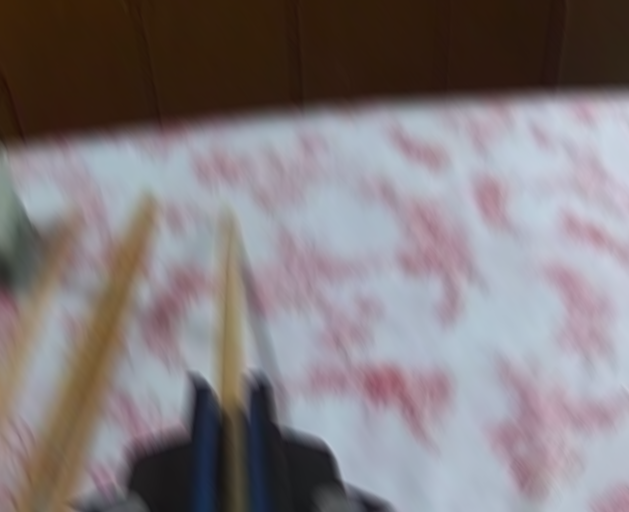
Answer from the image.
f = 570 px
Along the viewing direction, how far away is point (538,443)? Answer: 204 mm
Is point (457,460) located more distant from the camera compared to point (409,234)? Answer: no
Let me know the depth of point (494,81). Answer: 1579 mm
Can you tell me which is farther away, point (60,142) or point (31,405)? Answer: point (60,142)
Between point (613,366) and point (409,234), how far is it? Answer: 128 mm
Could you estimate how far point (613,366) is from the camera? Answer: 232 mm
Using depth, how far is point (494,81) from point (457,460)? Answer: 1573 mm
